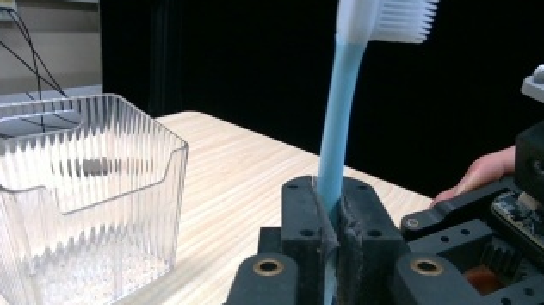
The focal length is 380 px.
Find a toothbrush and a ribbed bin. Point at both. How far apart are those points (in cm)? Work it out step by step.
Toothbrush: pixel (386, 4), depth: about 7.7 cm
Ribbed bin: pixel (69, 185), depth: about 27.9 cm
Gap in the image plane: about 19.2 cm
Depth gap = 27.9 - 7.7 = 20.2 cm
Distance = sqrt(gap in the image plane^2 + depth gap^2) = sqrt(19.2^2 + 20.2^2) = 27.9 cm
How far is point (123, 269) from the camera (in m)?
0.248
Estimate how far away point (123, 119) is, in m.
0.283
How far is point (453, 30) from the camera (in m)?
0.891
